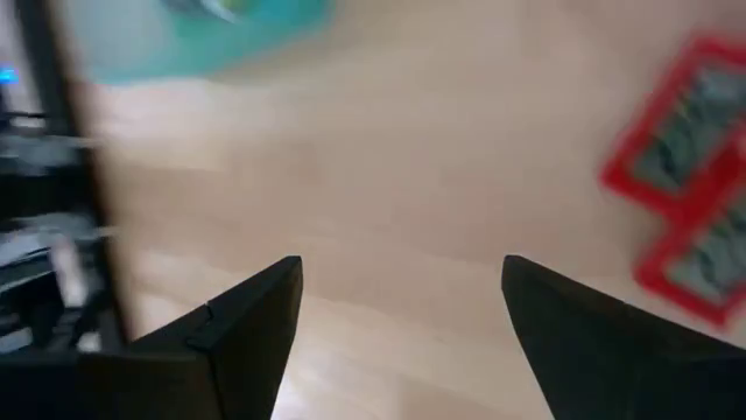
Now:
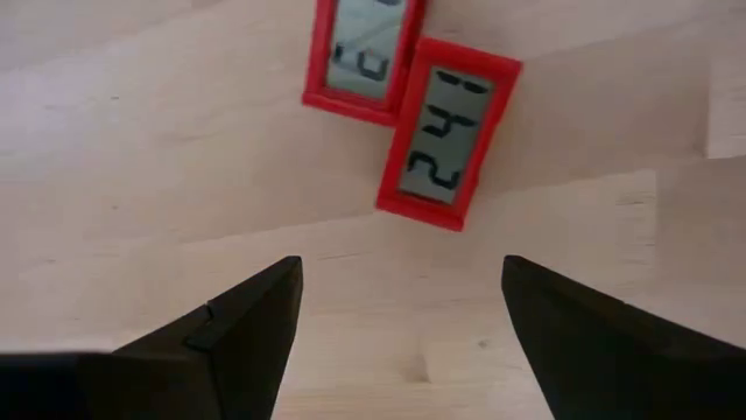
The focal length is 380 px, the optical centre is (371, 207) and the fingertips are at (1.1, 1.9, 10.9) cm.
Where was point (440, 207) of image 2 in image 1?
[706, 302]
